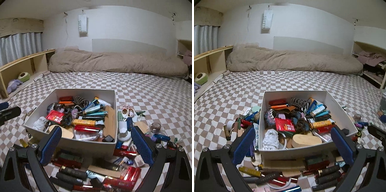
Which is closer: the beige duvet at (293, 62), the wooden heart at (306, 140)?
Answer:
wooden heart
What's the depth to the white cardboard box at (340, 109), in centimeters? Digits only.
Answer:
32.9
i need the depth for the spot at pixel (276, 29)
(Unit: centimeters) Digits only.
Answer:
98.8
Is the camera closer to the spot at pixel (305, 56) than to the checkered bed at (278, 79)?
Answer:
nope
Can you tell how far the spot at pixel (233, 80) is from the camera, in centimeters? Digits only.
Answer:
68.1
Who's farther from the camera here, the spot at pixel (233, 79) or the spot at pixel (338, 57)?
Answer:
spot at pixel (338, 57)
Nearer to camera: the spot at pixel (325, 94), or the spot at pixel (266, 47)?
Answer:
spot at pixel (325, 94)
